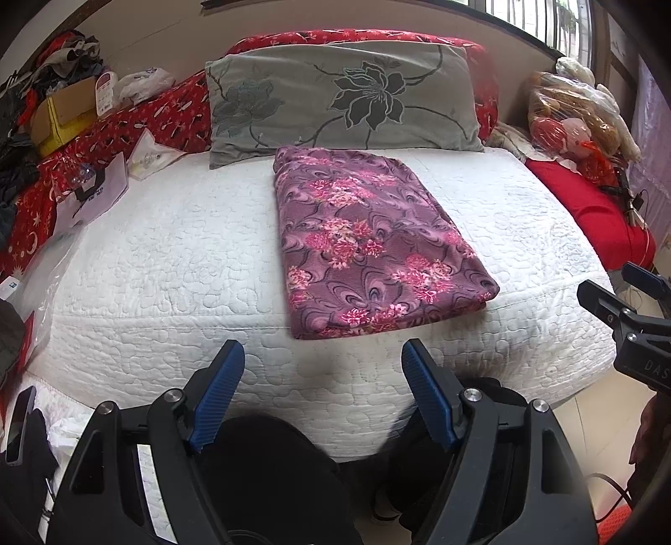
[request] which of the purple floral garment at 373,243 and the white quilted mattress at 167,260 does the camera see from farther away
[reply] the white quilted mattress
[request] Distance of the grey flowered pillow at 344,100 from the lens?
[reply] 0.435 meters
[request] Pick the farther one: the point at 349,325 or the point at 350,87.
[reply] the point at 350,87
